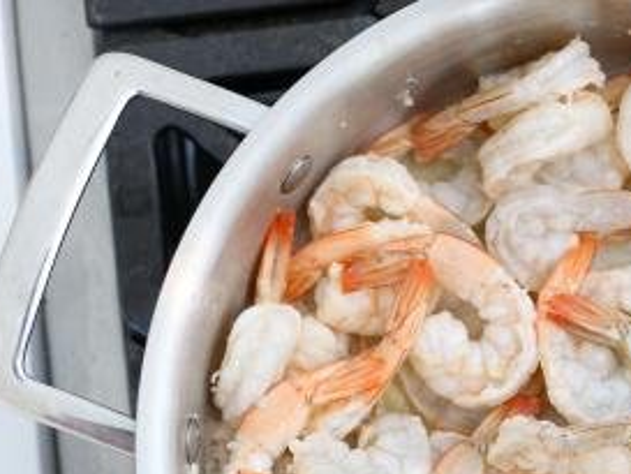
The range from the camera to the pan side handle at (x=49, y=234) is 84.5 centimeters.
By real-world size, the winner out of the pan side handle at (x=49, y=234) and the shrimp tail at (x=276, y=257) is the pan side handle.
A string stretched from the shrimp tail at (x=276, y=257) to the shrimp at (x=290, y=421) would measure 5.6 centimeters.
